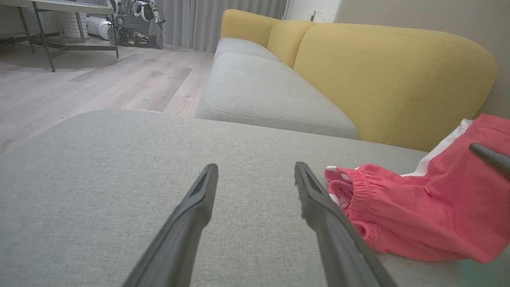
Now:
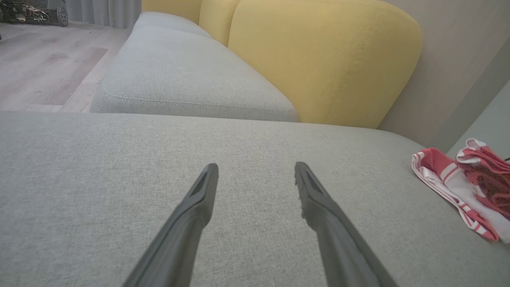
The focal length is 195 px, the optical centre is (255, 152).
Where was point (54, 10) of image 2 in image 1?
[154, 36]
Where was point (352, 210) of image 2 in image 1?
hidden
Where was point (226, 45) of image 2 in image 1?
[292, 67]
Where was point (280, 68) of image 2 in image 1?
[344, 91]
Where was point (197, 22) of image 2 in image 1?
[266, 46]
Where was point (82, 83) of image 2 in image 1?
[174, 95]
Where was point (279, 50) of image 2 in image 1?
[344, 75]
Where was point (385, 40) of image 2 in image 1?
[452, 70]
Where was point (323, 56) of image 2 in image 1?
[387, 82]
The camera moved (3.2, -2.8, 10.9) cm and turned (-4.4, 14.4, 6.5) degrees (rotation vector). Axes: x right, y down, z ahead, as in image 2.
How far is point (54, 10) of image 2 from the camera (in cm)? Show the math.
Same point in image 1: (154, 36)
Lens distortion: too large to triangulate
Depth by eye ≈ 198.2 cm
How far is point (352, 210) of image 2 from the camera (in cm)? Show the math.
Same point in image 1: hidden, so can't triangulate
Depth by eye ≈ 22.0 cm
